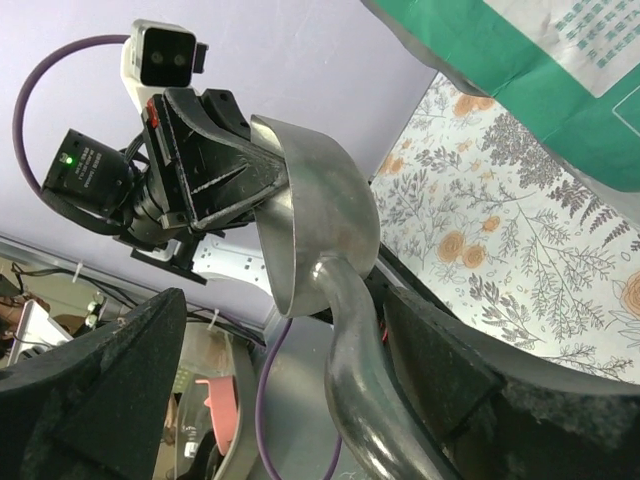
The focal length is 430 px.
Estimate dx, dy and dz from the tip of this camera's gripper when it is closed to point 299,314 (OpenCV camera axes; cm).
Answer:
(0.4, 1.1, 3.0)

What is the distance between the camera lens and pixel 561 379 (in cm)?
7.3

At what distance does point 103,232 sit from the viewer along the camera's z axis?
35.9 centimetres

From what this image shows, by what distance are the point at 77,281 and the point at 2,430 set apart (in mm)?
786

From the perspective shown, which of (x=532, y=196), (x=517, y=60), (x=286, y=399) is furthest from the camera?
(x=286, y=399)

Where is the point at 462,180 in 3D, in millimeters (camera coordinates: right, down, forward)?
(176, -74, 553)

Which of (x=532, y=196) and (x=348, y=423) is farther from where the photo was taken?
(x=532, y=196)

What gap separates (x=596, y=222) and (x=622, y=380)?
0.132 metres

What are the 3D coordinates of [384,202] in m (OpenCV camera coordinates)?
(0.099, -0.059, 0.688)

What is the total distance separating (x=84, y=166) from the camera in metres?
0.322

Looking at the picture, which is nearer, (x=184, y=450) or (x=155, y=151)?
(x=155, y=151)

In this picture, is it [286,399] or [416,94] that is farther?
[416,94]

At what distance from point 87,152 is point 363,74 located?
1.823 feet

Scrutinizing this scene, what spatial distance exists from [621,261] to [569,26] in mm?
278

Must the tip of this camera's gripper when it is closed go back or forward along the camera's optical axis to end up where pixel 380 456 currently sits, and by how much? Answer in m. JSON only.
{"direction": "back", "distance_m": 0.056}

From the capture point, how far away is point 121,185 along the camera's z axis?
0.343 metres

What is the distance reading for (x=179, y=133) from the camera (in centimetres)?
29.0

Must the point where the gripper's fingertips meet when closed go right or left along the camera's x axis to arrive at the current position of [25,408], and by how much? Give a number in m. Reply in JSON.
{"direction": "left", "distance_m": 0.030}

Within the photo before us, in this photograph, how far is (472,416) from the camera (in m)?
0.086

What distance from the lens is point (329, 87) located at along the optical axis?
2.480 feet

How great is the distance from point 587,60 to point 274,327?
2.501 ft

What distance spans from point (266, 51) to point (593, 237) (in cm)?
54.8

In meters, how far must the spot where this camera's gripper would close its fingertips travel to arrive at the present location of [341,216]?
0.035

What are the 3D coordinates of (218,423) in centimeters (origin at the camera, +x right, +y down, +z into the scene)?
(-16.4, 29.6, 68.1)

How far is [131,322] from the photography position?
0.105 m

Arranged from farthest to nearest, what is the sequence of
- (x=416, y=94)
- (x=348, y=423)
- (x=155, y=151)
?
(x=416, y=94), (x=155, y=151), (x=348, y=423)

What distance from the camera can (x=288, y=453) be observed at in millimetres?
637
